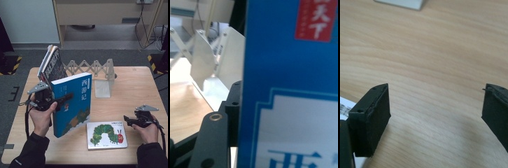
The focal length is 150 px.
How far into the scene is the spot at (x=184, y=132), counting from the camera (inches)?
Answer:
12.5 in.
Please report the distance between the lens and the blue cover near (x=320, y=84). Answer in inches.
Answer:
1.8 in.
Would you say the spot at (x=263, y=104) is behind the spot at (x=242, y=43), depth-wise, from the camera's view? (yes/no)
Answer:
No.
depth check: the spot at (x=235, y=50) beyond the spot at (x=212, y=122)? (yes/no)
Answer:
Yes.
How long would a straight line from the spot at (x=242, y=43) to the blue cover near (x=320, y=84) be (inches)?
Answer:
14.4 in.
